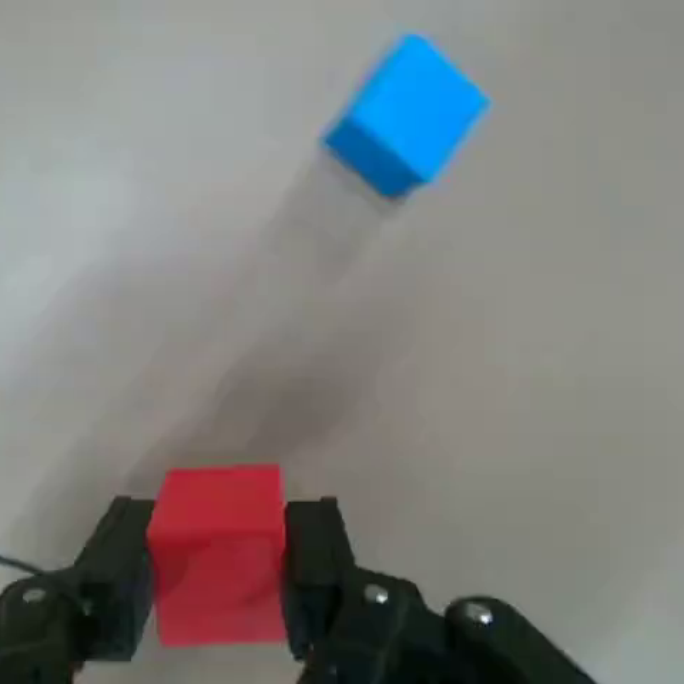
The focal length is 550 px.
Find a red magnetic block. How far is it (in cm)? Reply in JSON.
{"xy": [217, 555], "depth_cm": 12.3}
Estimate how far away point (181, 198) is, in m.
0.20
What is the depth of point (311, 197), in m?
0.21
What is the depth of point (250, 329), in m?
0.21
